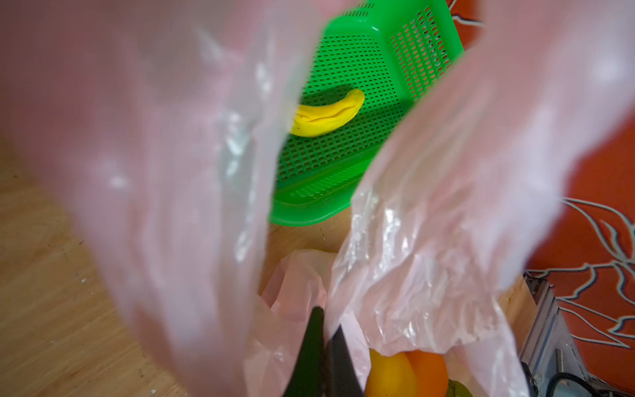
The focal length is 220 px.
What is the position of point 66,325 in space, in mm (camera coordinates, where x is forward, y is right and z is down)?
(177, -202, 99)

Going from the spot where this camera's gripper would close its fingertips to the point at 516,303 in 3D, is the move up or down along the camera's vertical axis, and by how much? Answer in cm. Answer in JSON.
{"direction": "down", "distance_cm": 17.1}

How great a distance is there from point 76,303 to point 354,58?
0.424m

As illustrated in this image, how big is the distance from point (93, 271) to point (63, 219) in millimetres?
47

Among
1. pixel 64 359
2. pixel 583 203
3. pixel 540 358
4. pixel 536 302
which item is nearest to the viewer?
pixel 64 359

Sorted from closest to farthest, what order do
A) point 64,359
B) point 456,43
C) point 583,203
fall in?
1. point 64,359
2. point 456,43
3. point 583,203

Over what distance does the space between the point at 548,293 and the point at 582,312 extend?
70mm

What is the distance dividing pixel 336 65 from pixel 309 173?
0.564 ft

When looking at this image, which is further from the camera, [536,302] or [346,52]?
[536,302]

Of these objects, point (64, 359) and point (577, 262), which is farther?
point (577, 262)

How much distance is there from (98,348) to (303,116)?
0.275 m

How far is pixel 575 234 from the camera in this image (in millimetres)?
475

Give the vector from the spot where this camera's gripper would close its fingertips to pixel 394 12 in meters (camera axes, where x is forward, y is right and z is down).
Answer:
(0.280, 0.125, -0.336)

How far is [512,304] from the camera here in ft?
1.530

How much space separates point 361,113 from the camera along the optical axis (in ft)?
1.148

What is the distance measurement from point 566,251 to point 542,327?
0.565 ft

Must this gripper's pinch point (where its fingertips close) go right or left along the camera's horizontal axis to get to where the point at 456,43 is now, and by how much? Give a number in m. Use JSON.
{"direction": "right", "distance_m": 0.210}

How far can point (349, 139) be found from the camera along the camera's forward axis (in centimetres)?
33.0

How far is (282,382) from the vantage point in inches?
7.10

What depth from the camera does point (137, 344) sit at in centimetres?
19.4

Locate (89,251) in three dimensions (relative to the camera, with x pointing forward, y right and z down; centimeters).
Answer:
(18.9, -19.7, 4.7)

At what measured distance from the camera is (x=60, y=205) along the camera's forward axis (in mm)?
185

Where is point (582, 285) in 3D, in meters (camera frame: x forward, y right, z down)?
(0.504, 0.598, 0.198)

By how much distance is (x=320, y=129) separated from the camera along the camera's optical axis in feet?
0.920

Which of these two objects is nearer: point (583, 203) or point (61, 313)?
point (61, 313)

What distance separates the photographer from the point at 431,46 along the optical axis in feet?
1.190

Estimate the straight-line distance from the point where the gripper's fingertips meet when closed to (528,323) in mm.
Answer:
635
